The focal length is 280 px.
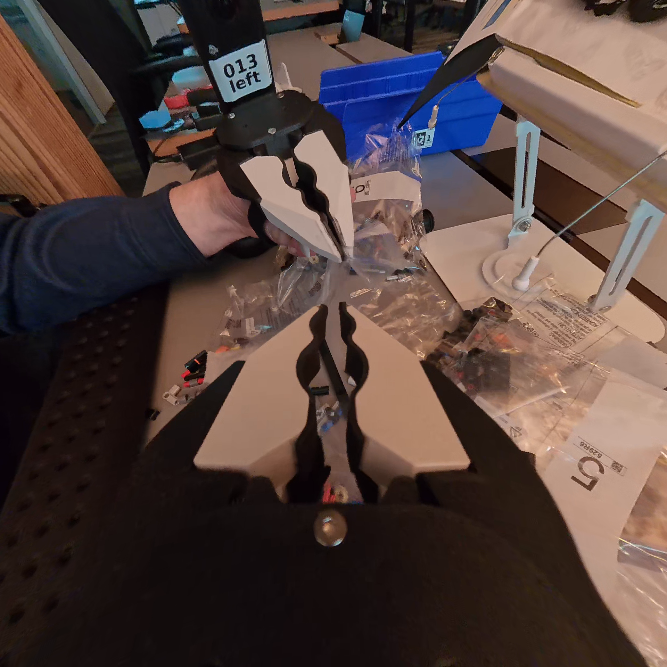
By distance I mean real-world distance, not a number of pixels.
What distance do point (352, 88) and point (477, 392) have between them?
0.660 m

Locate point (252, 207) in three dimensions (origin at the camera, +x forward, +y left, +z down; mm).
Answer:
(208, 60, -94)

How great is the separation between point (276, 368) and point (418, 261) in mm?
295

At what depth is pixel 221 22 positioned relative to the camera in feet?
0.532

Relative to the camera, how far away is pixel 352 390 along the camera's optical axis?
263 mm

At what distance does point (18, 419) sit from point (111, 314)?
0.203m

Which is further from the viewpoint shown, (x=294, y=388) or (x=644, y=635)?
(x=644, y=635)

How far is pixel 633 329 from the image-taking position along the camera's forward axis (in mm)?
269

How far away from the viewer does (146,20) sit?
3858mm

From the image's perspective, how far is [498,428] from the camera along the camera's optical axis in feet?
0.237

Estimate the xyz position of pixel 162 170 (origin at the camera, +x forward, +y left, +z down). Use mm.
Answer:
(584, 357, -340)

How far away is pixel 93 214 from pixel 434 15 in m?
5.599

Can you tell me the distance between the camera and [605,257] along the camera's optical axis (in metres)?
0.333

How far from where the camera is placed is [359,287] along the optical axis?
1.105ft

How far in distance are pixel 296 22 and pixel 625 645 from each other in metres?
2.043

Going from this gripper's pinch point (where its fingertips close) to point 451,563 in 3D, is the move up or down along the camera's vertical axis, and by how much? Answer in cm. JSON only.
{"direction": "down", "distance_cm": 5.2}

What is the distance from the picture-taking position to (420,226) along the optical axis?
34.5 cm

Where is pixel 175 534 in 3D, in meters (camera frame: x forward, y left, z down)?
(0.048, 0.027, 0.035)

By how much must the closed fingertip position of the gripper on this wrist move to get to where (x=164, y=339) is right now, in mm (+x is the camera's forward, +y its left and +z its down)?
(164, 192, 22)

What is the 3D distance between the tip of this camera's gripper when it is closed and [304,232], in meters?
0.049

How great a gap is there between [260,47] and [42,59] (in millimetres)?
4721

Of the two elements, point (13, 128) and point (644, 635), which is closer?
point (644, 635)

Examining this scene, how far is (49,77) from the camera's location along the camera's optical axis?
2915mm

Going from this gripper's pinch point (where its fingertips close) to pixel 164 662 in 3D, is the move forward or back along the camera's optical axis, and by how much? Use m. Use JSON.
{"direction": "back", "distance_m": 0.116}

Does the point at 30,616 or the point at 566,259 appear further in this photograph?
the point at 566,259

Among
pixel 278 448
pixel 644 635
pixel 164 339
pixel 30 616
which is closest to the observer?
pixel 278 448

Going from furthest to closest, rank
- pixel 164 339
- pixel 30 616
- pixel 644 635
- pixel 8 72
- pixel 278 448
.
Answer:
1. pixel 8 72
2. pixel 164 339
3. pixel 30 616
4. pixel 644 635
5. pixel 278 448
